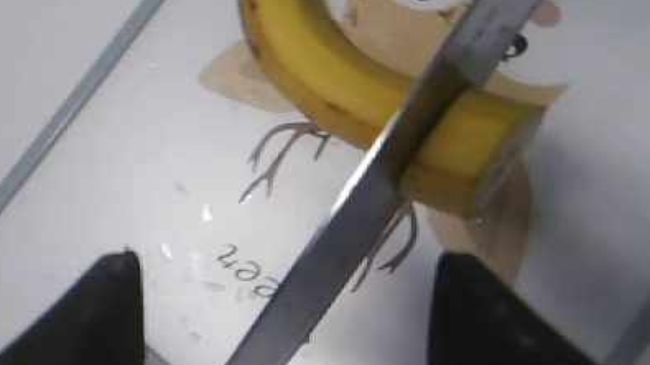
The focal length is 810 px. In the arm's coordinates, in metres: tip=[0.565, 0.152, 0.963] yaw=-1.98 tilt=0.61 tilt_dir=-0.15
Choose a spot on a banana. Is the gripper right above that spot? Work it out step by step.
Banana: at (356, 68)
Going straight down, the gripper lands at: (361, 299)
Error right in the picture ≈ 0.001 m
Error up in the picture ≈ 0.079 m
Picture right, in the arm's axes = (cos(yaw), sin(yaw)) = (cos(-1.98), sin(-1.98)) = (-0.398, -0.917)
Picture up, in the arm's axes = (-sin(yaw), cos(yaw)) = (0.917, -0.398)
Move = error right × picture right + error up × picture up = 0.001 × (-0.398, -0.917) + 0.079 × (0.917, -0.398) = (0.072, -0.032) m
Goal = tip + move = (0.565, 0.152) + (0.072, -0.032) = (0.637, 0.120) m
Distance to move = √(0.072² + (-0.032)²) = 0.079 m
Lined up (within 0.02 m)? 0.079 ≥ 0.02, so no
